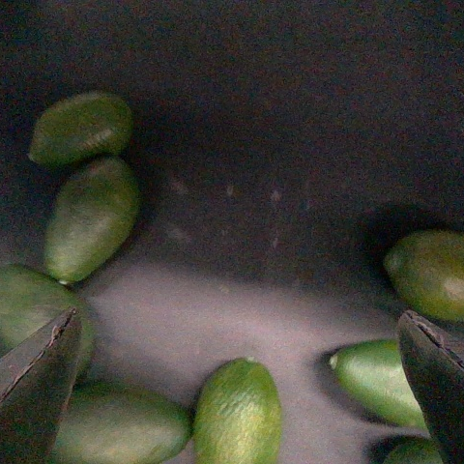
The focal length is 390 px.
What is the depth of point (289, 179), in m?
0.33
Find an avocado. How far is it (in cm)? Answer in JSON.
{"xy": [239, 413], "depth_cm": 23.1}
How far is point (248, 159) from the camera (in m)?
0.34
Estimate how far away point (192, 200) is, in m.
0.33
